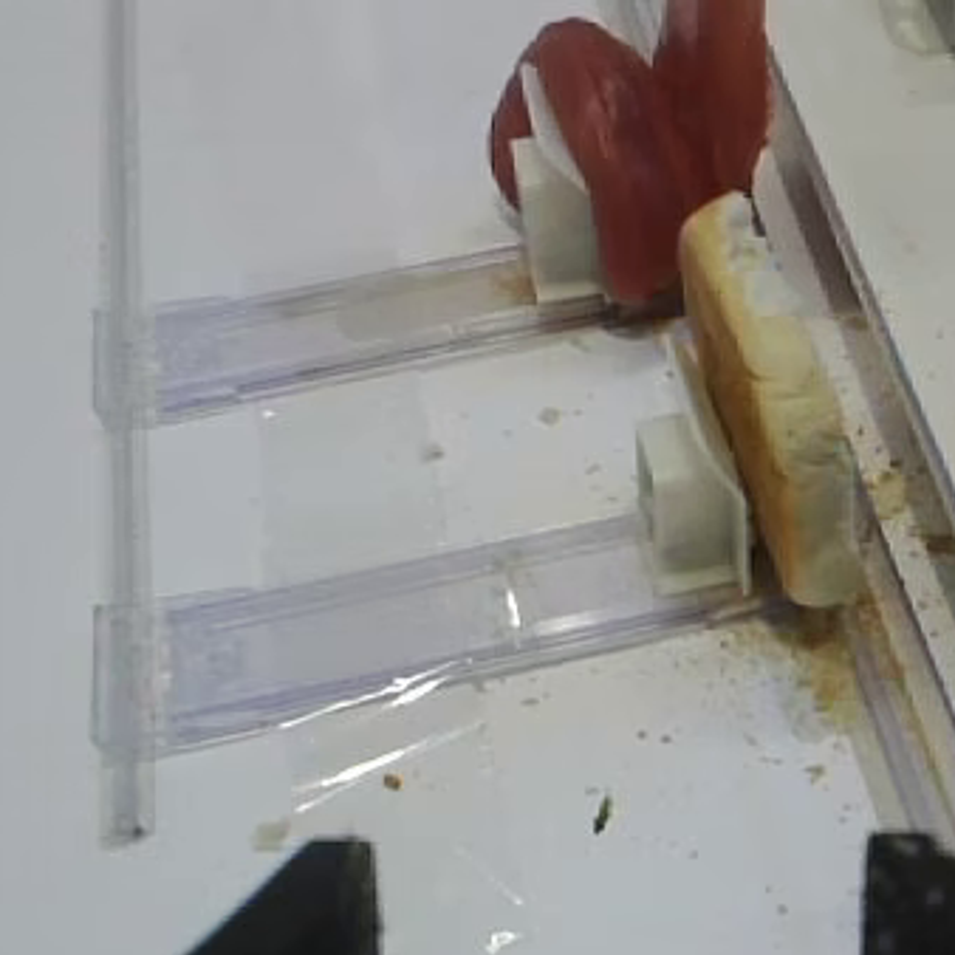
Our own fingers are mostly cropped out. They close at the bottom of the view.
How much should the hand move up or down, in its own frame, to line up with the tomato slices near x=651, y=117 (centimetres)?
up 5.9 cm
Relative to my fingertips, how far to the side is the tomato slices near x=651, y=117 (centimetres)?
right 1.2 cm
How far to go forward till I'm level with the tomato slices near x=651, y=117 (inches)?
10.3 in
